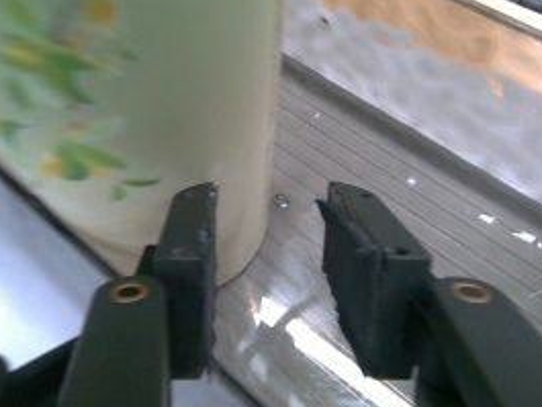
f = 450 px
The extra depth of the tray floor at (453, 203) over the surface at (301, 338) is 29 mm.
Relative to the camera, the surface at (540, 170) is deeper than the surface at (342, 405) by 27 mm.
Seen from the camera, the surface at (534, 166) lies at a depth of 199 mm.
From where the picture was taken, the surface at (322, 397) is about 173 mm away.
